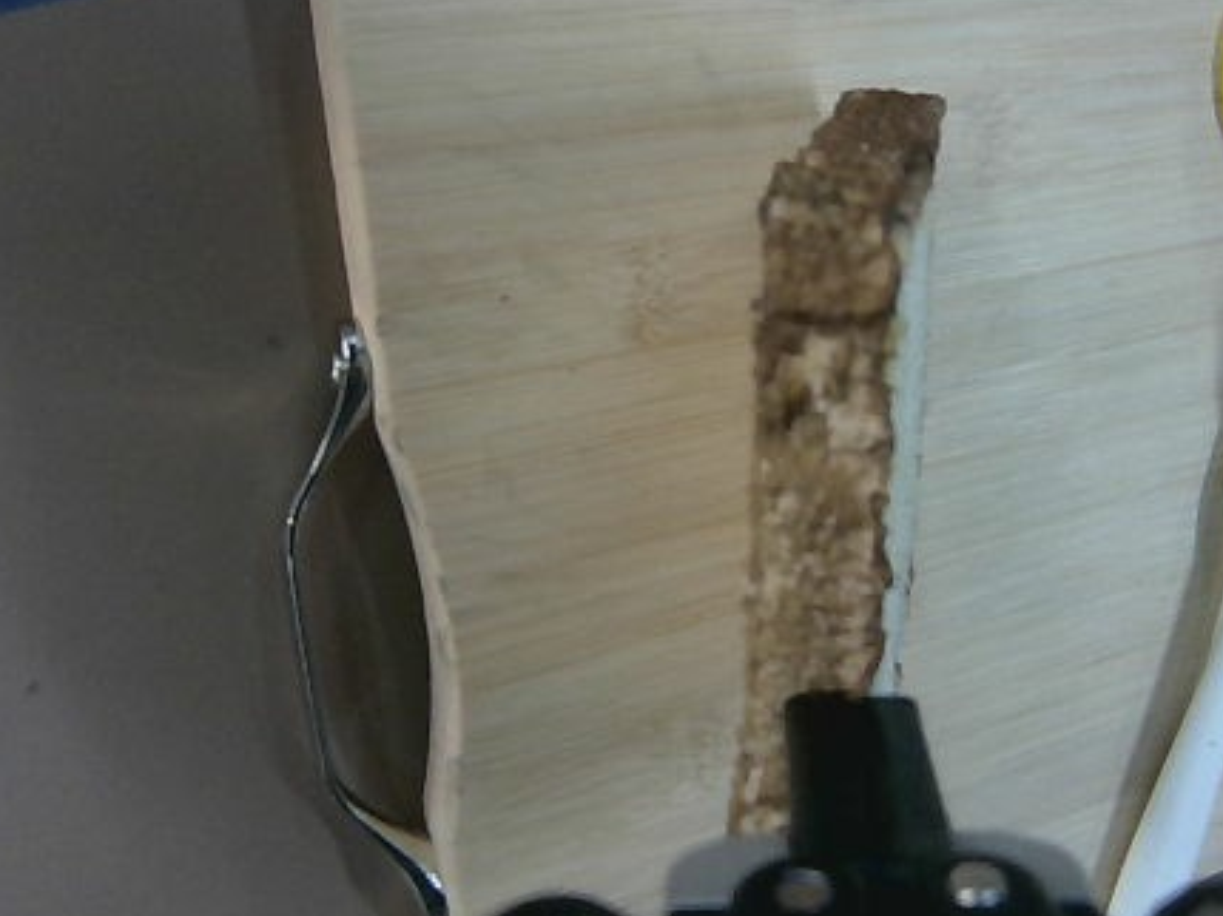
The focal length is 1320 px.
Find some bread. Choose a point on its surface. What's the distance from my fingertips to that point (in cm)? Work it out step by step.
Where the fingertips would meet: at (848, 775), depth: about 16.0 cm
Bread: at (843, 229), depth: about 16.9 cm
Ahead = object depth - fingertip depth = 16.9 - 16.0 = 0.9 cm
Right of the fingertips: about 0.0 cm
Down from the fingertips: about -6.7 cm
Straight-line distance = sqrt(ahead^2 + right^2 + down^2) = sqrt(0.9^2 + 0.0^2 + (-6.7)^2) = 6.8 cm
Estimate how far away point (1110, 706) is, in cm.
30.9
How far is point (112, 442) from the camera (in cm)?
21.7
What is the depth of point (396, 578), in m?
0.242
